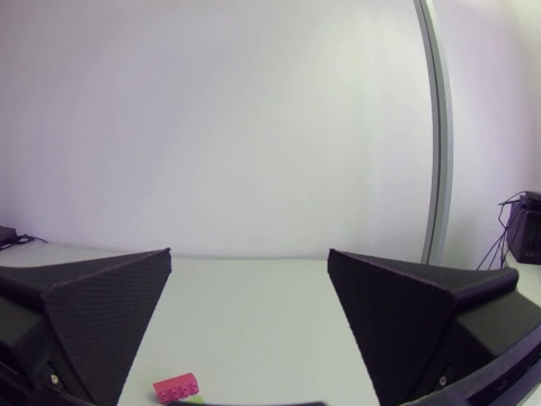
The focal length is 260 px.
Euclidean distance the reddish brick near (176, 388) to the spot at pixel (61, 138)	96.5cm
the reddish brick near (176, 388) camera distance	27.2cm
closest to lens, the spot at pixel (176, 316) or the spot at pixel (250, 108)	The spot at pixel (176, 316)
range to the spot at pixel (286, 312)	53.1cm
